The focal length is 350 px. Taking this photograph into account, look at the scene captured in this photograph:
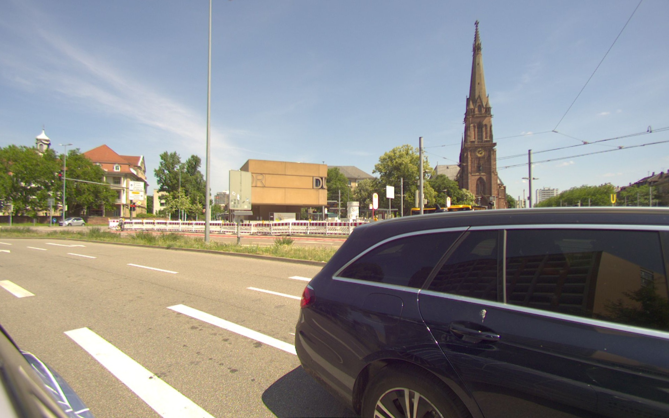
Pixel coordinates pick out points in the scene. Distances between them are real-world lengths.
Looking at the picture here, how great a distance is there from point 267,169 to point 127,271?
29371mm

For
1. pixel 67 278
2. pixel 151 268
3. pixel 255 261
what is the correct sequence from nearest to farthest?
pixel 67 278, pixel 151 268, pixel 255 261

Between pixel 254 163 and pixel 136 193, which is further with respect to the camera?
pixel 136 193

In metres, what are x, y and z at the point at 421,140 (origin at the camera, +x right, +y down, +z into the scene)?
(6.68, -4.75, 25.18)

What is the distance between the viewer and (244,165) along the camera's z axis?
132ft

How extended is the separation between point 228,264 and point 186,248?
5.28 meters

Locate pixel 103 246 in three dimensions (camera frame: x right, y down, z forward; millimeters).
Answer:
(-12027, 1996, 18522)

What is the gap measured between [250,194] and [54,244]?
13.8 meters

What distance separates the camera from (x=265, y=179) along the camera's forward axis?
38079 millimetres

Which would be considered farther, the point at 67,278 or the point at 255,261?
the point at 255,261

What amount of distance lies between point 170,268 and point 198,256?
9.57 feet

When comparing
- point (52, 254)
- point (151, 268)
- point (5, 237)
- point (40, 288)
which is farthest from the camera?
point (5, 237)

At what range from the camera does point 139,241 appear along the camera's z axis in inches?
720

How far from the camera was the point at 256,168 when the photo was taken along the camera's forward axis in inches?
1486

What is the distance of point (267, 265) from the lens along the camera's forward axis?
10.3 m

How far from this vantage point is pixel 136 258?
1246cm

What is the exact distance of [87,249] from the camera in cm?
1696

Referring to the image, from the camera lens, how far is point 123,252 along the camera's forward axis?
15146 millimetres

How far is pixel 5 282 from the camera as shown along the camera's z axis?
802 cm

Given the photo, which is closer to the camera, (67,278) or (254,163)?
(67,278)

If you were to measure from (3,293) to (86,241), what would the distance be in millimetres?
16350

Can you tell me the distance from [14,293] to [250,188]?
9.23 m

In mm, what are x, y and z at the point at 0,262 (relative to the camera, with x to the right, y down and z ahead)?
(-11470, 1853, 12119)
